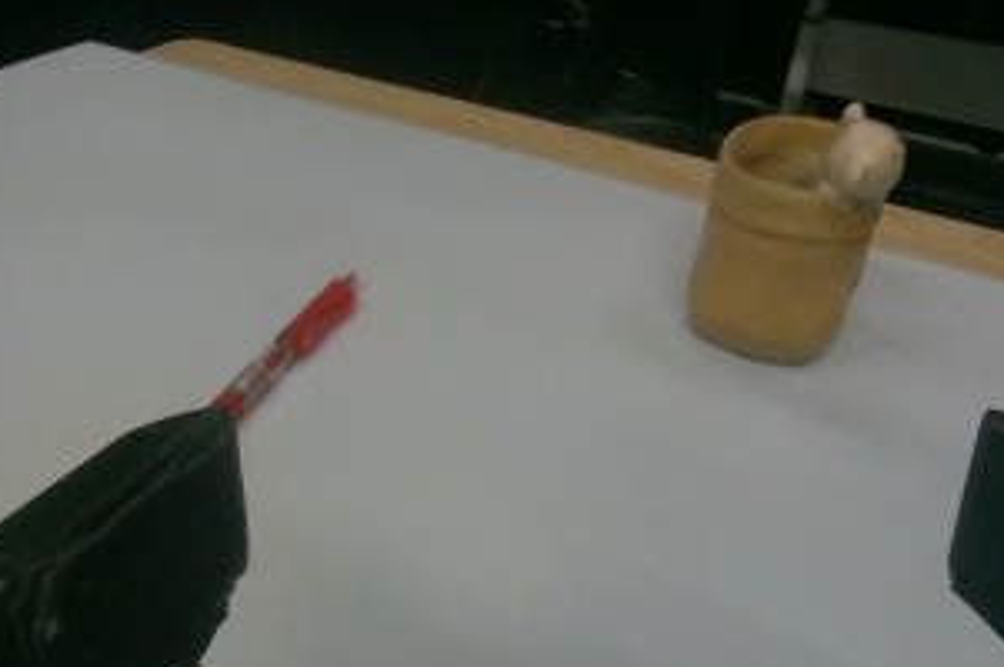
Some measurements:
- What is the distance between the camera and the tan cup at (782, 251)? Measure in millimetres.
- about 284 millimetres
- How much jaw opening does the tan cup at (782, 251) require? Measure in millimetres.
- about 61 millimetres
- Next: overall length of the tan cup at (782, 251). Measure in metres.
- about 0.110 metres
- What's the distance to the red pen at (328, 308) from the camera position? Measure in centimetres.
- about 32.7 centimetres
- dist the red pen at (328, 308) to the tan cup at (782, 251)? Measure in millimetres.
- about 195 millimetres
